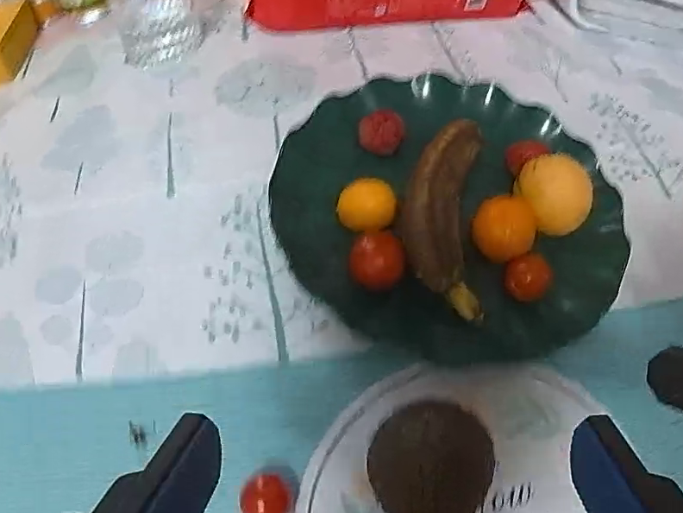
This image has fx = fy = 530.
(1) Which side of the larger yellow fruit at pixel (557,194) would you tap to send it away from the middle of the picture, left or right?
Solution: Left.
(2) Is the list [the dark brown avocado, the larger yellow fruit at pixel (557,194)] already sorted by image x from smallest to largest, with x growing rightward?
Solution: Yes.
